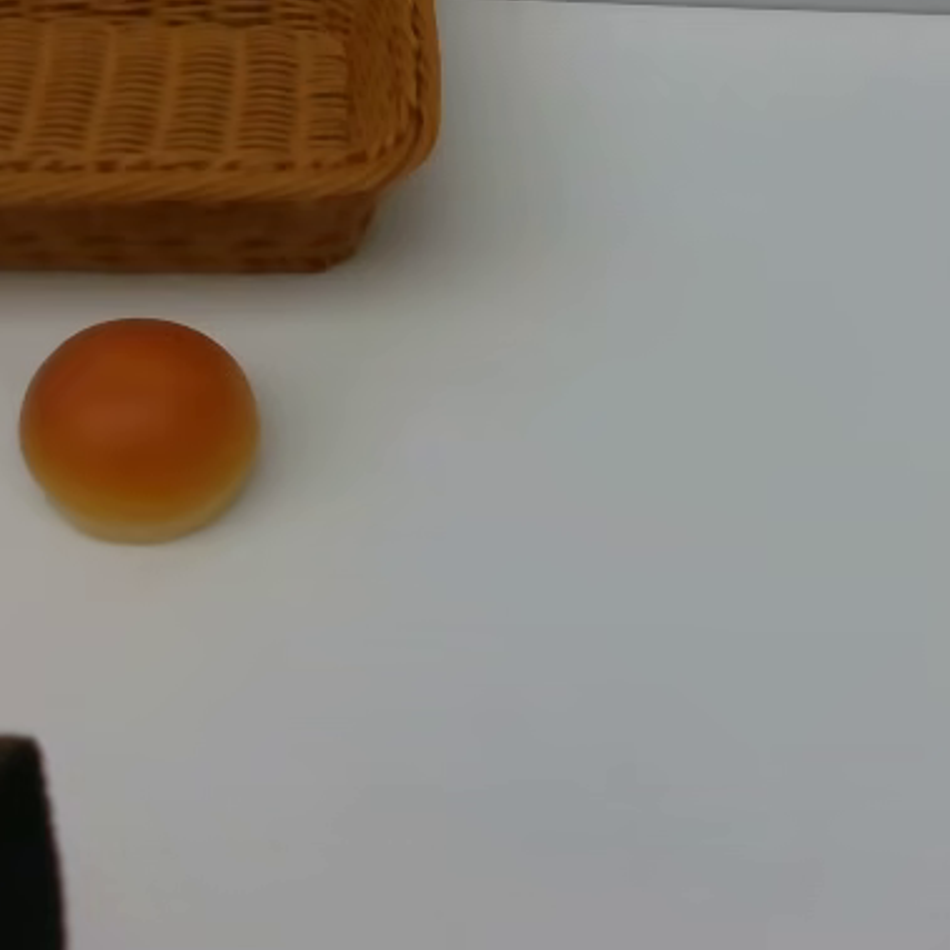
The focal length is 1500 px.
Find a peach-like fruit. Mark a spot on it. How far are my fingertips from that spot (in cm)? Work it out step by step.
Where the fingertips would meet: at (664, 801), depth ≈ 12.0 cm
Peach-like fruit: at (141, 427), depth ≈ 42.2 cm
Forward = object depth − fingertip depth = 42.2 − 12.0 = 30.2 cm
Right of the fingertips ≈ -13.4 cm
Down from the fingertips ≈ -2.7 cm
Total distance = √(forward² + right² + down²) = √(30.2² + (-13.4)² + (-2.7)²) = 33.1 cm
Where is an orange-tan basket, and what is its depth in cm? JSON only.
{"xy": [81, 78], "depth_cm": 59.1}
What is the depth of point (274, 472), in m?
0.472
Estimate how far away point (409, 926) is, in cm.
37.9
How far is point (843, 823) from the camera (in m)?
0.406
